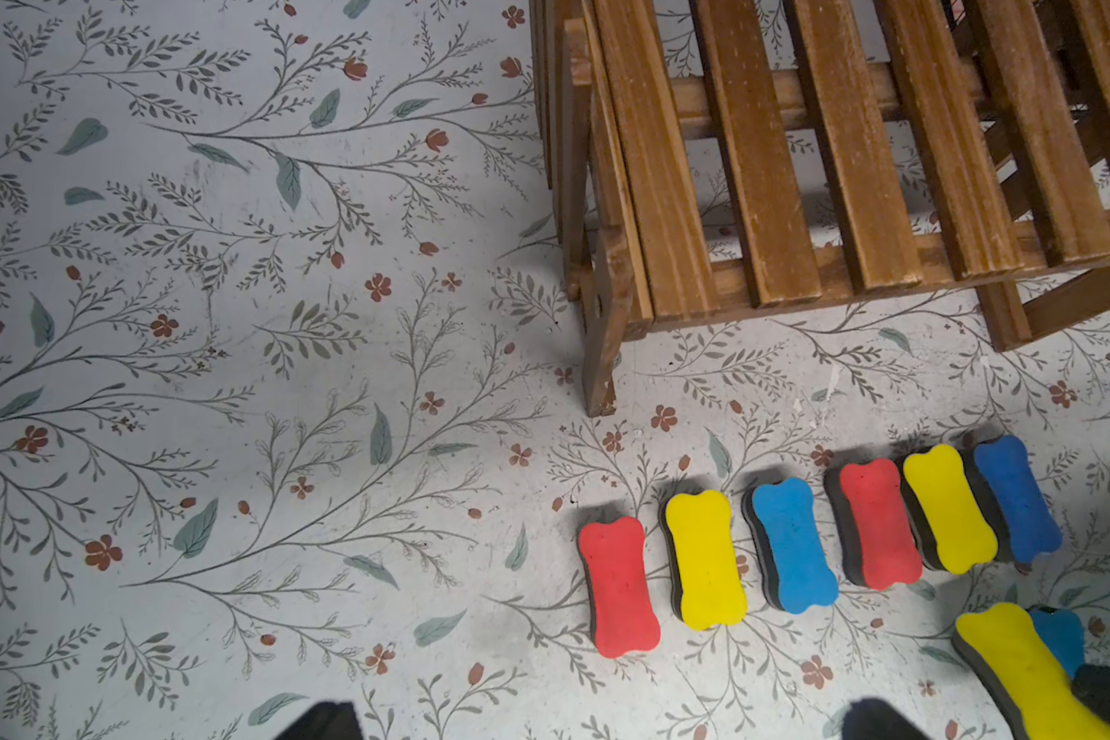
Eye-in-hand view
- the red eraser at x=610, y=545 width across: 3.1 centimetres
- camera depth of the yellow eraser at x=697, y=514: 29.6 centimetres
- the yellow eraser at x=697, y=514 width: 3.5 centimetres
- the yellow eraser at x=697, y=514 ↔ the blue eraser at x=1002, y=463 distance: 19.3 centimetres
